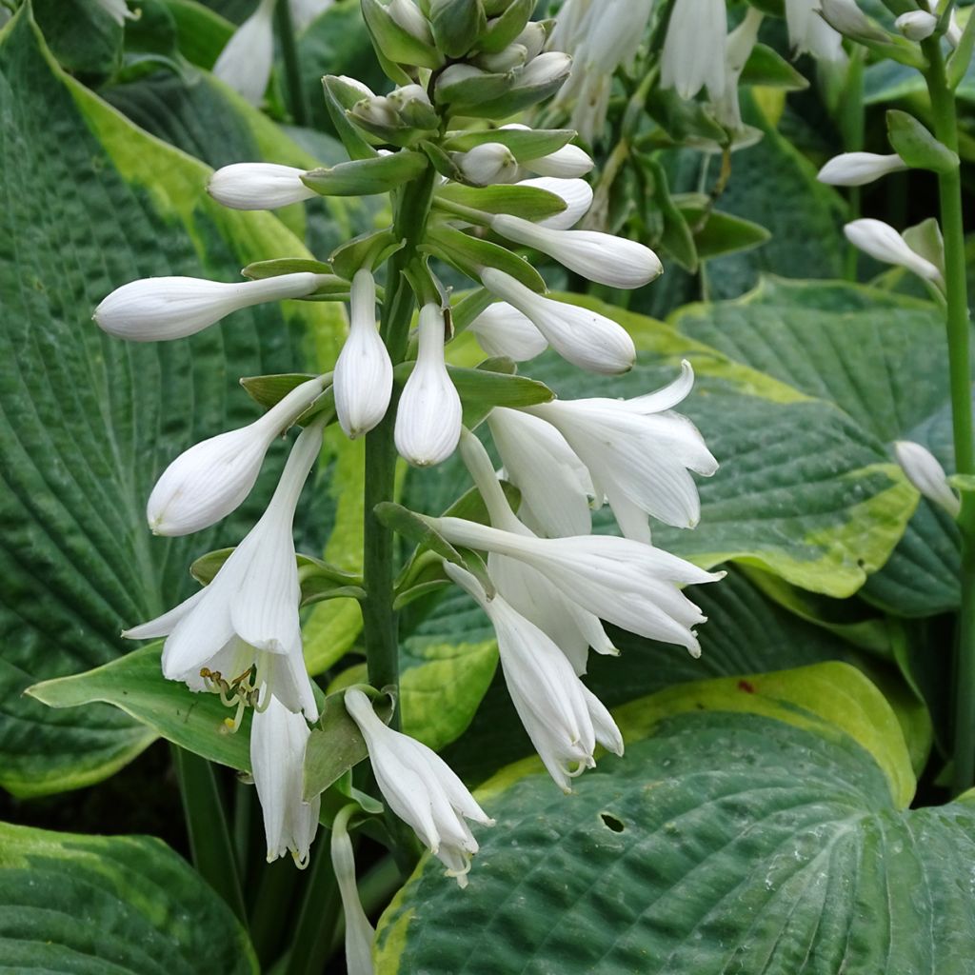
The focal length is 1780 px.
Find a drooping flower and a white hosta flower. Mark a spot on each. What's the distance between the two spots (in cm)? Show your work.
Drooping flower: pixel (248, 603), depth ≈ 30.3 cm
White hosta flower: pixel (603, 576), depth ≈ 31.3 cm
Difference across the image ≈ 6.1 cm
Depth difference = 31.3 − 30.3 = 1.0 cm
Straight-line distance = √(difference across the image² + depth difference²) = √(6.1² + 1.0²) = 6.2 cm
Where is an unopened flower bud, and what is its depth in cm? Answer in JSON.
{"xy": [429, 399], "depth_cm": 29.9}
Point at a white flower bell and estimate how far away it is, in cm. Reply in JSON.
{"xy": [190, 305], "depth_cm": 31.8}
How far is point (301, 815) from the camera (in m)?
0.328
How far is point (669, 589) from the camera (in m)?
0.312
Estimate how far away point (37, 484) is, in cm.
41.1
